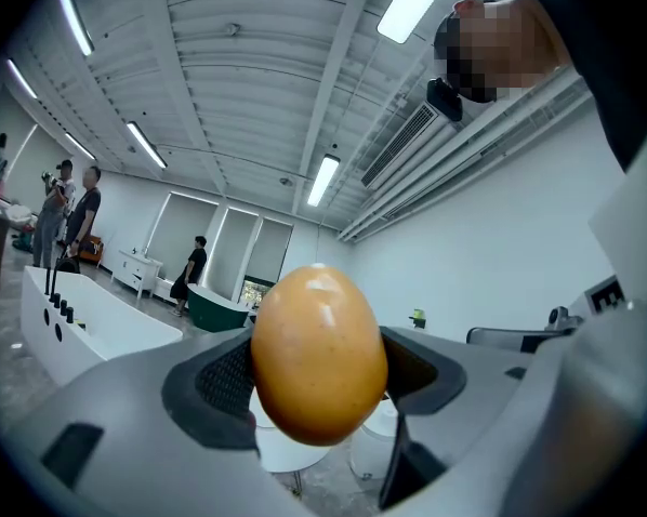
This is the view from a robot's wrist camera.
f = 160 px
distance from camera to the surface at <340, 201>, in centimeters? About 290.5 centimeters
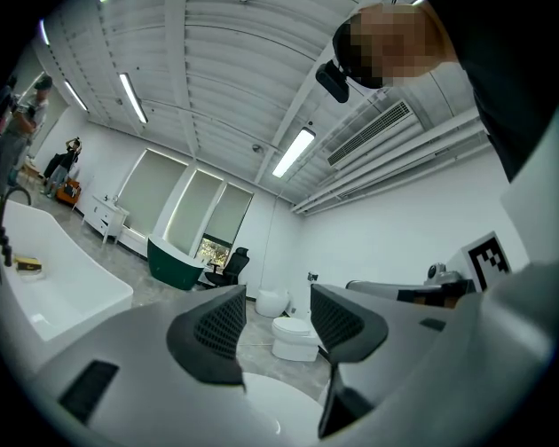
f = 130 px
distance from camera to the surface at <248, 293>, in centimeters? About 281.0 centimeters
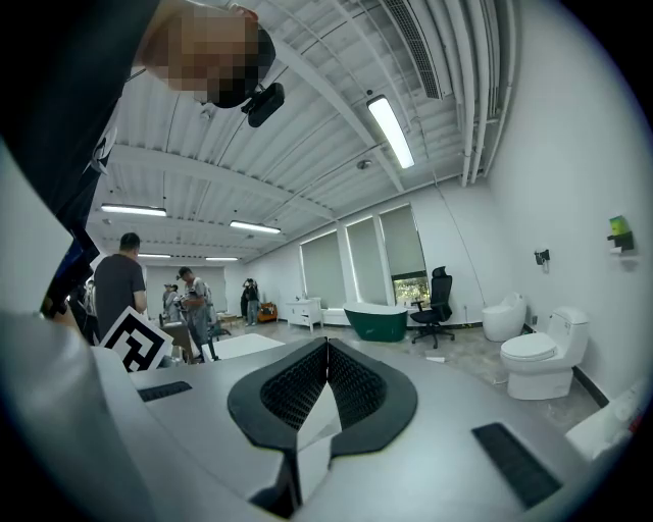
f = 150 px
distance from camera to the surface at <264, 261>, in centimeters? About 574.5 centimeters
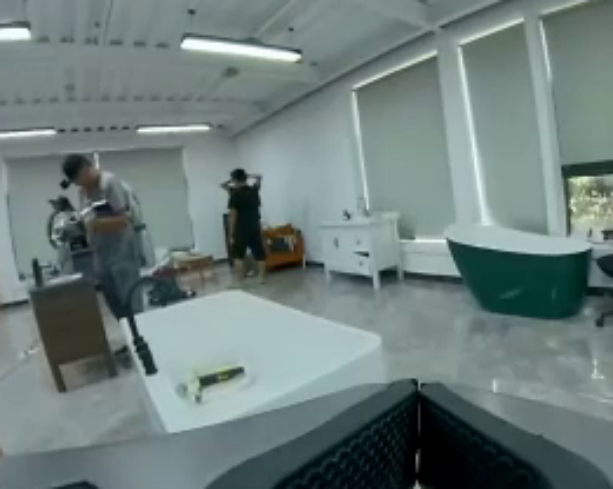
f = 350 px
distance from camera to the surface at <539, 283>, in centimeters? About 205.2 centimeters
